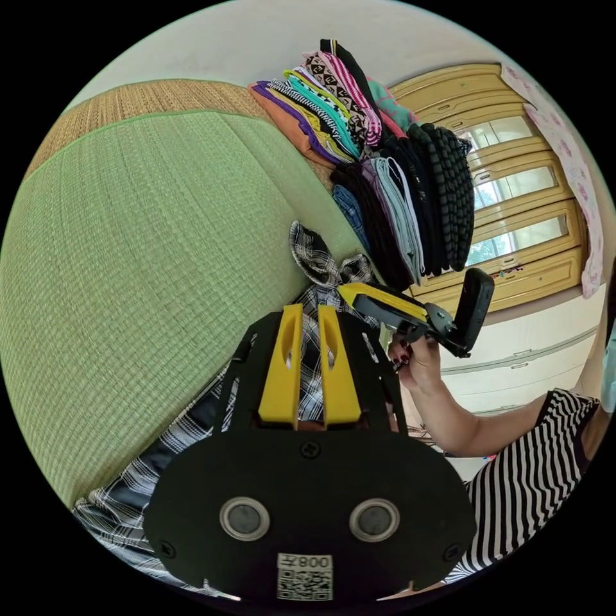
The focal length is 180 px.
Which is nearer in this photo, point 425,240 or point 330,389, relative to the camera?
point 330,389

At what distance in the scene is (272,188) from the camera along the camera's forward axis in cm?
28.7

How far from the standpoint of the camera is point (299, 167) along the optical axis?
1.183ft

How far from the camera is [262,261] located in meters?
0.248

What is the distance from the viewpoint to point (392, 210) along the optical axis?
1.347 ft

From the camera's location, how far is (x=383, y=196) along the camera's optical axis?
0.396m

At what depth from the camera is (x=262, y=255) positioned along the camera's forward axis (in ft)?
0.822

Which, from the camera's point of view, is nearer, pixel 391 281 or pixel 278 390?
pixel 278 390

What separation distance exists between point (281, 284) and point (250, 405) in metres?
0.211

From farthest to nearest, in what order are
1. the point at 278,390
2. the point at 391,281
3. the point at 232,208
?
the point at 391,281
the point at 232,208
the point at 278,390

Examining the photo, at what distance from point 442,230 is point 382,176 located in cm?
20.9

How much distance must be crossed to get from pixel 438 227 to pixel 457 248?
84 millimetres

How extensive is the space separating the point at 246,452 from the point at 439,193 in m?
0.536

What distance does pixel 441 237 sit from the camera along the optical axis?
38.1cm

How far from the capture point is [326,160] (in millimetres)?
418

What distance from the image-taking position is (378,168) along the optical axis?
13.76 inches

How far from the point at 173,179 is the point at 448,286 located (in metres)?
1.578

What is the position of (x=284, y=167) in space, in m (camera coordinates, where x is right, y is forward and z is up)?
(-0.058, 0.321, 0.330)

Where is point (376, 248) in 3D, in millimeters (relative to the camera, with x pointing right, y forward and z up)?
(189, 468, 187)

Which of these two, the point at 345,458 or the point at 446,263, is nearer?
the point at 345,458

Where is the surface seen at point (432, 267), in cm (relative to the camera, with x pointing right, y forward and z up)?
(36.6, 45.6, 13.9)

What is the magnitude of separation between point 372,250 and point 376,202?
137 millimetres

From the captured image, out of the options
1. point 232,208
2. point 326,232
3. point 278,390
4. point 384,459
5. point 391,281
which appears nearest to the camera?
point 384,459
